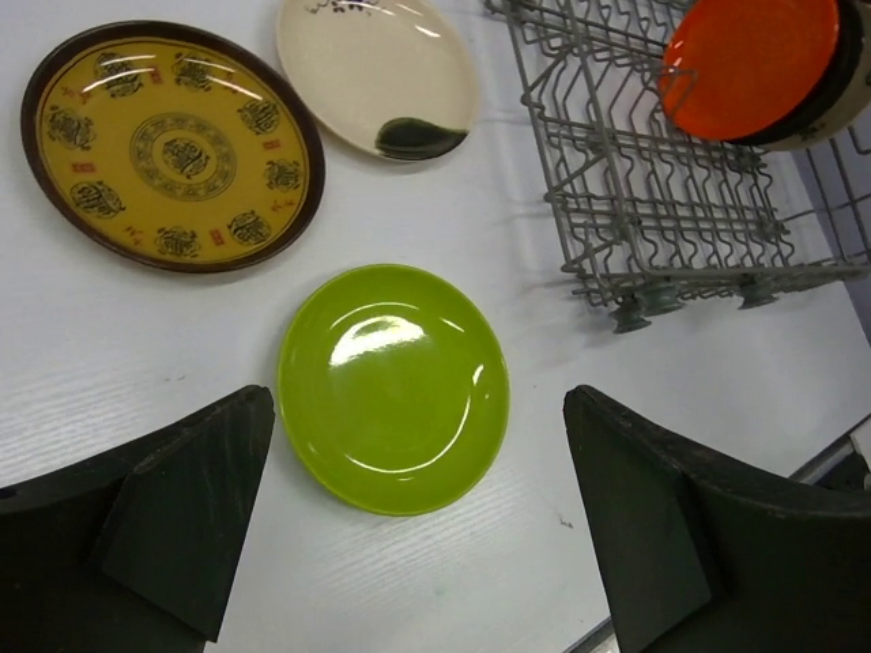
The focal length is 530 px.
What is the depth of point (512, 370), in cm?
37.4
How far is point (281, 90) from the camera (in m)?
0.324
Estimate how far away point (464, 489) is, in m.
0.320
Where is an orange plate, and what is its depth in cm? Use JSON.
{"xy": [749, 57], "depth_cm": 48.5}
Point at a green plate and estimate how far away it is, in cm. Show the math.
Location: (395, 373)
Edge pixels: (393, 265), (393, 514)
Apparent size = 514 − 265 = 249 px
True size ≈ 14.7 cm
Depth = focal length × true size / apparent size = 530 × 14.7 / 249 = 31.3 cm
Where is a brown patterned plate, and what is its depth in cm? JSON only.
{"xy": [170, 143], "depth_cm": 29.3}
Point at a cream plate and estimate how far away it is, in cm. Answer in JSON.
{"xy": [379, 68], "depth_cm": 37.5}
